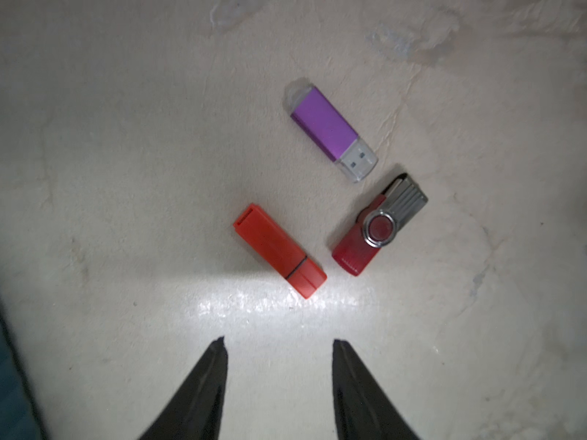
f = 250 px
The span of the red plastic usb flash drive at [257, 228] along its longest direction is 5.3 cm.
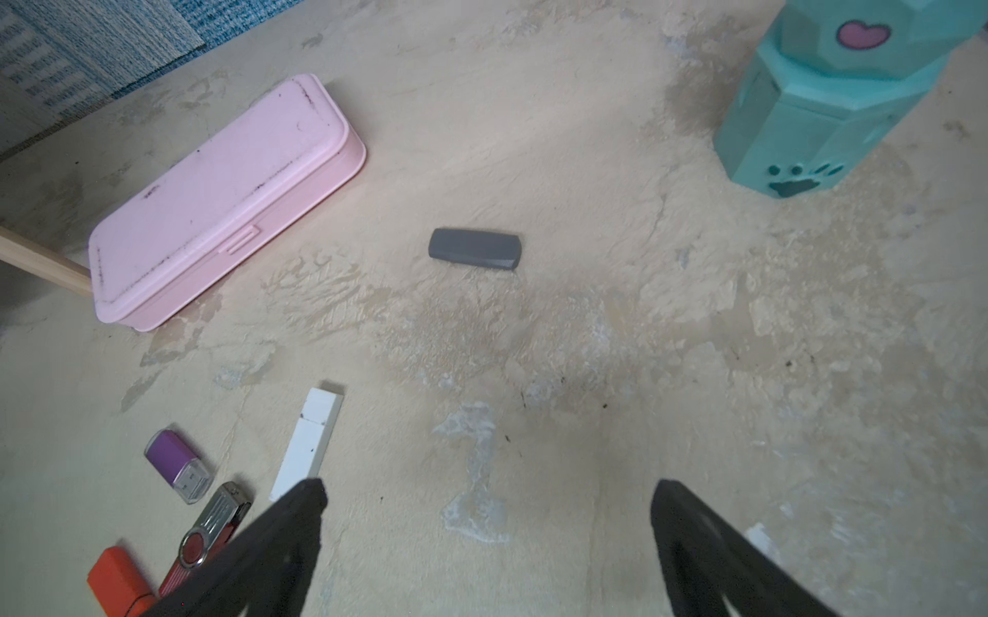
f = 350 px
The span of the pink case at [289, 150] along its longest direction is 20.1 cm.
